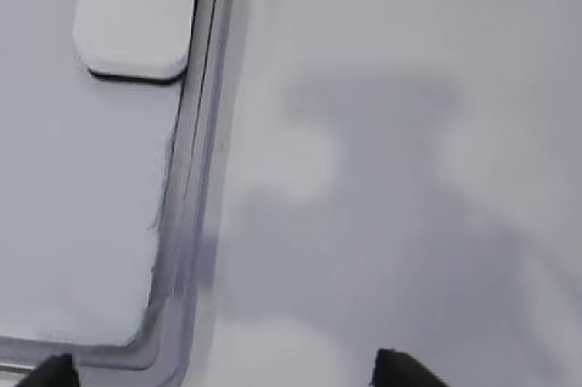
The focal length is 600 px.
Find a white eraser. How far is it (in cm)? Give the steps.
Location: (134, 38)
Endpoints: (73, 38), (190, 38)
Span in pixels = 190 − 73 = 117 px
Actual span ≈ 6.2 cm
Distance = focal length × actual span / span in pixels = 600 × 6.2 / 117 = 31.8 cm
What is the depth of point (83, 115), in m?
0.33
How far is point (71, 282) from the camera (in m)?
0.29
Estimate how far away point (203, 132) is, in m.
0.33
